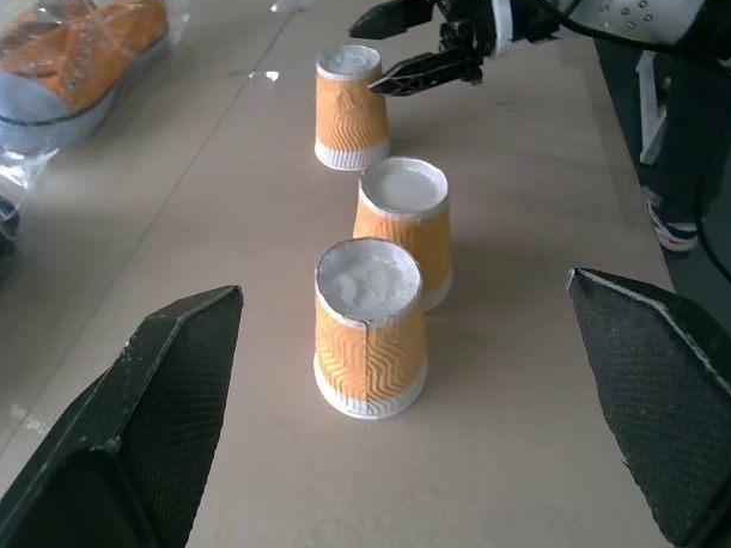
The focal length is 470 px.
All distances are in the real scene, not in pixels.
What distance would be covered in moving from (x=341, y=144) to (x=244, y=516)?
286 millimetres

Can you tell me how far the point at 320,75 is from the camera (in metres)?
0.367

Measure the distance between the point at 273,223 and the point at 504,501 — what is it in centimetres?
25.0

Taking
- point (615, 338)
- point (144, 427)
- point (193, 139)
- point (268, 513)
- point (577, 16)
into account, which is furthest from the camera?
point (193, 139)

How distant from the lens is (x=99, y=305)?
323 mm

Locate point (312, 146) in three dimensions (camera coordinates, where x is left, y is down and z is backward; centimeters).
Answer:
(4.8, -11.8, -43.4)

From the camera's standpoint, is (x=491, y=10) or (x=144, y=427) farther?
(x=491, y=10)

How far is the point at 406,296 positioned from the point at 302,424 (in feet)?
0.338

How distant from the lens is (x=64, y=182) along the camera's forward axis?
1.326 feet

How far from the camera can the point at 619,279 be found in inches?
3.46

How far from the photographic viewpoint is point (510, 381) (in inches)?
11.07

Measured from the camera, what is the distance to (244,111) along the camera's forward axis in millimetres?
474

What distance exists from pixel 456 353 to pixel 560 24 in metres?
0.240

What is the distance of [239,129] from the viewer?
45.4 centimetres

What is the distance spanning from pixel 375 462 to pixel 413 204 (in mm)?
145

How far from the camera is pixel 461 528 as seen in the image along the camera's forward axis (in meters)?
0.234

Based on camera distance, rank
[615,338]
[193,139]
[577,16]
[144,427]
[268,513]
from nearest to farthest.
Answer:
[144,427] → [615,338] → [268,513] → [577,16] → [193,139]

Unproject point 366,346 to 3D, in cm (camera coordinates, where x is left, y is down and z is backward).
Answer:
(-0.1, 3.5, -23.0)

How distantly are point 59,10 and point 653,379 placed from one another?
58.8 centimetres

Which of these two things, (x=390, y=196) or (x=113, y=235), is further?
(x=113, y=235)

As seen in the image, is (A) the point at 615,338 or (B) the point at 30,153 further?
(B) the point at 30,153

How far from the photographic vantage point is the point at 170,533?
0.067 meters

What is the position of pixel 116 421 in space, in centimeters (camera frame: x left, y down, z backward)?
(3.1, 1.8, -5.8)
